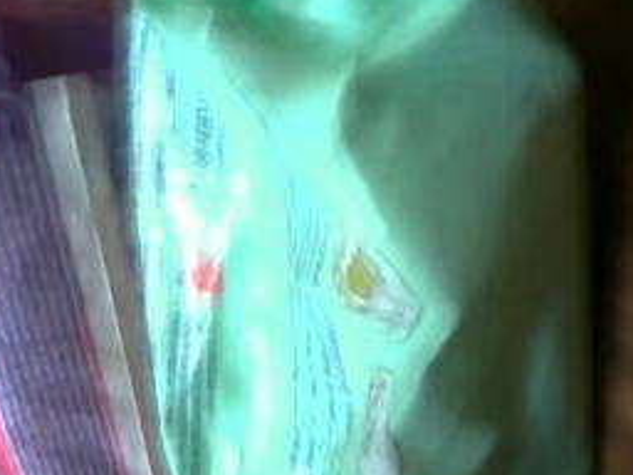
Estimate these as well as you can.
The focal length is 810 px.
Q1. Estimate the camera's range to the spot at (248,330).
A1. 9.9cm

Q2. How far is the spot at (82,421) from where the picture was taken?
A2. 18.1cm

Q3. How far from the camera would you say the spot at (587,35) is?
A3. 7.4cm

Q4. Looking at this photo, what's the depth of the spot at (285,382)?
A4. 9.3cm

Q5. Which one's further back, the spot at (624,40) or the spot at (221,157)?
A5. the spot at (221,157)

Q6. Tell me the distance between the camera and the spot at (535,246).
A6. 7.4cm

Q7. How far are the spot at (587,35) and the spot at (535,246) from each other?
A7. 2.0cm

